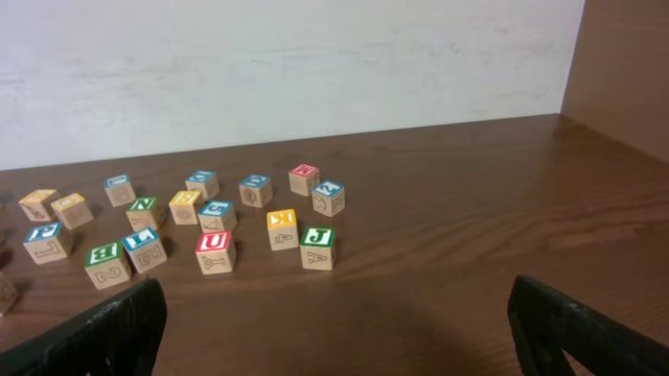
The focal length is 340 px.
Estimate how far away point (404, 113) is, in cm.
62.3
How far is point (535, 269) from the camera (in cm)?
31.5
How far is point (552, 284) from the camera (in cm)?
29.8
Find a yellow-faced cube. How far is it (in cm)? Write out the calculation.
Position in the image: (186, 202)
Edges: (186, 191), (186, 224)
Span in pixels = 224 - 191 = 33 px
Physical span ≈ 3.9 cm
Distance = focal length × physical span / span in pixels = 340 × 3.9 / 33 = 40.2 cm
